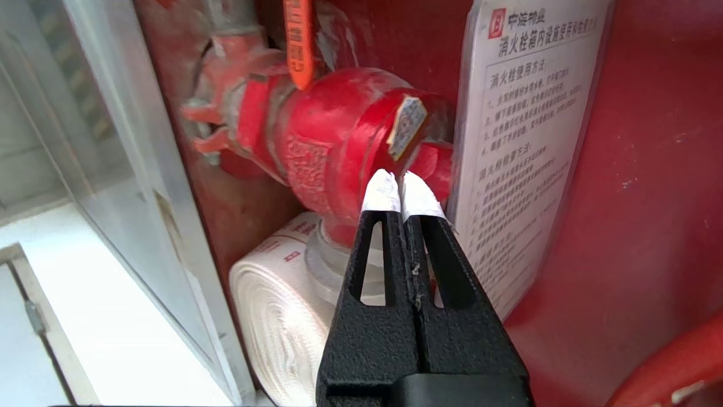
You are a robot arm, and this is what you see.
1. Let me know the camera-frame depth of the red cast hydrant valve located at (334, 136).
0.213 m
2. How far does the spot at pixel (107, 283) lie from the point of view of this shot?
0.835 m
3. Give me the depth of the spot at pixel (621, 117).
0.208 m
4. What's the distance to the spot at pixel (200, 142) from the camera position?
0.314 m
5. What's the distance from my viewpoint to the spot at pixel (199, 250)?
0.377 m
